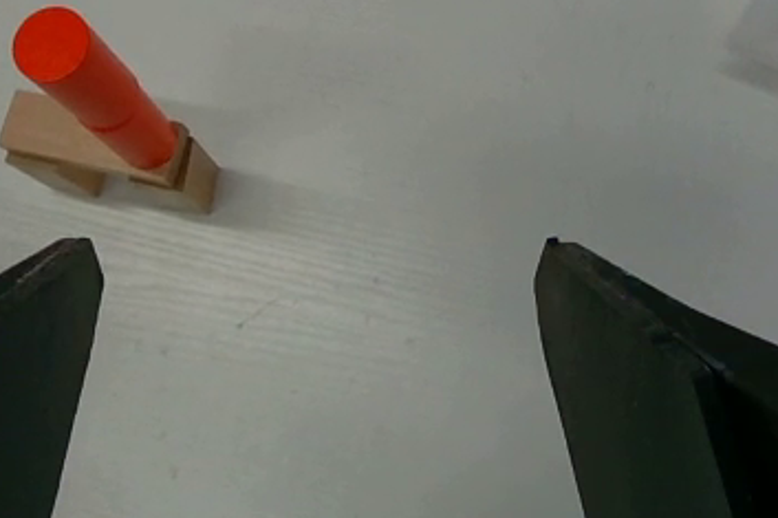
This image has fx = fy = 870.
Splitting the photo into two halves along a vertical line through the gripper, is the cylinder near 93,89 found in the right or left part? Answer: left
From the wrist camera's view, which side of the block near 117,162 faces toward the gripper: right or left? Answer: right
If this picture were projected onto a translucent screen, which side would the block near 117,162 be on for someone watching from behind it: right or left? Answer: right
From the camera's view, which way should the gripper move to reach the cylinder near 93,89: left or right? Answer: left
